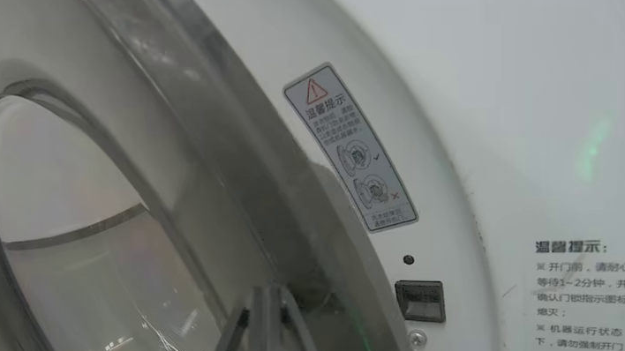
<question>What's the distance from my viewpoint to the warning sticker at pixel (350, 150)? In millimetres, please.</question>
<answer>238 mm</answer>
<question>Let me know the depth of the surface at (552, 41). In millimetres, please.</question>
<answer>174 mm</answer>
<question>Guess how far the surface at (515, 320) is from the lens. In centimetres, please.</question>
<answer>21.6 cm</answer>
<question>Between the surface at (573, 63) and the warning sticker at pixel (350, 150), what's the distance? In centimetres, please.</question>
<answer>9.9 cm</answer>
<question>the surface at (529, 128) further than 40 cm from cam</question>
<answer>No</answer>
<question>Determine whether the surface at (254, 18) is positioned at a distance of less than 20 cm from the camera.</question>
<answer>No</answer>
